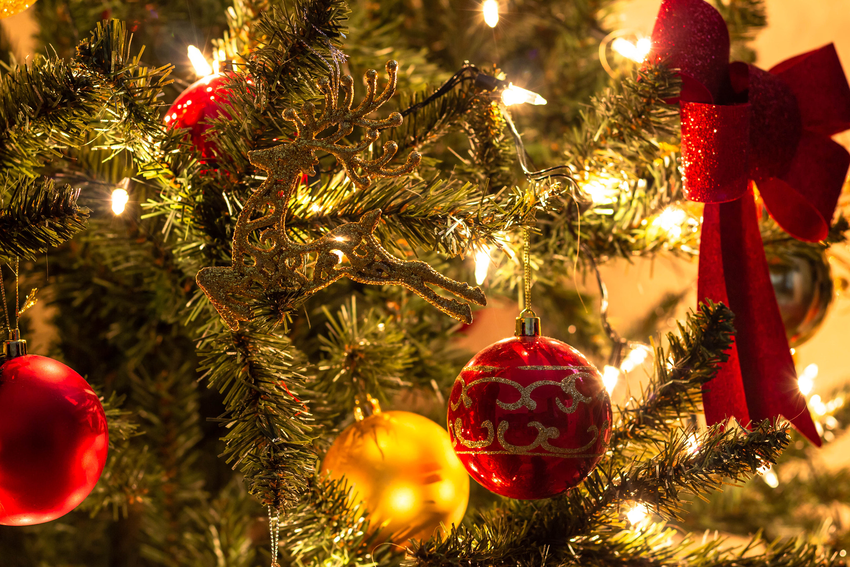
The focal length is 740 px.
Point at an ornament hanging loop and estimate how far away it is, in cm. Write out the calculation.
Position in the image: (527, 314)
Opposite edges: (526, 225), (527, 336)
Apparent size = sqrt((527 - 526)^2 + (336 - 225)^2) = 111 px
Real size: about 4.2 cm
Depth = focal length * real size / apparent size = 740 * 4.2 / 111 = 28.0 cm
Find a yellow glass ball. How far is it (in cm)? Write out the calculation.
Position in the image: (401, 474)
Opposite edges: (345, 430), (459, 522)
Apparent size = sqrt((459 - 345)^2 + (522 - 430)^2) = 146 px
Real size: about 5.9 cm
Depth = focal length * real size / apparent size = 740 * 5.9 / 146 = 29.9 cm
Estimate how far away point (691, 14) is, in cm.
30.5
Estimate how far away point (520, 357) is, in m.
0.264
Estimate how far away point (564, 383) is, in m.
0.257
